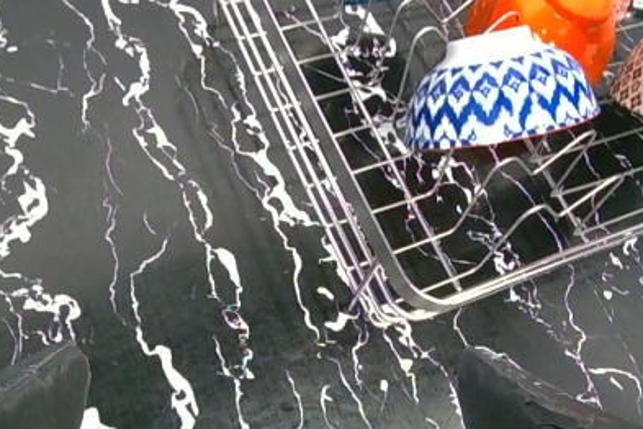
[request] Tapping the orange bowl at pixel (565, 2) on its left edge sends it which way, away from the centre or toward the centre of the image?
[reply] Away from the centre
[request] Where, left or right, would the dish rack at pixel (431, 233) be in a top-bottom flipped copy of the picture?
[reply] Right
